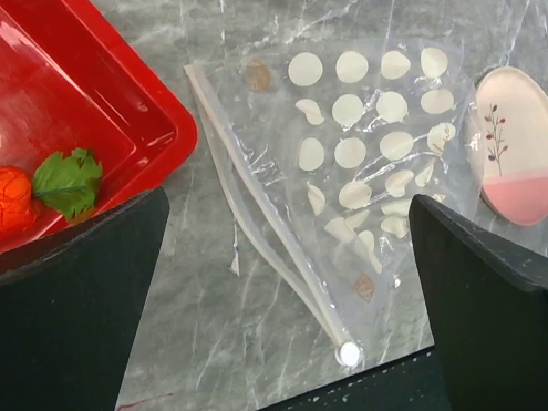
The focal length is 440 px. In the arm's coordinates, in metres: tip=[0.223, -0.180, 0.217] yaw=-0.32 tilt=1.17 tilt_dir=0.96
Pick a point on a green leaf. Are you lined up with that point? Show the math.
Green leaf: at (65, 181)
Going straight down, the gripper lands at: (139, 218)
Offset right in the picture ~ -0.054 m
Offset up in the picture ~ 0.019 m
Picture right, in the arm's axes = (cos(yaw), sin(yaw)) = (cos(-0.32), sin(-0.32)) = (0.949, -0.315)
Picture up, in the arm's axes = (-sin(yaw), cos(yaw)) = (0.315, 0.949)
Move = offset right * picture right + offset up * picture up = -0.054 * (0.949, -0.315) + 0.019 * (0.315, 0.949) = (-0.045, 0.035) m
New position = tip + move = (0.223, -0.180) + (-0.045, 0.035) = (0.178, -0.145) m
Distance to move = sqrt((-0.045)**2 + 0.035**2) = 0.057 m
Lined up (within 0.02 m)? 0.057 >= 0.02, so no
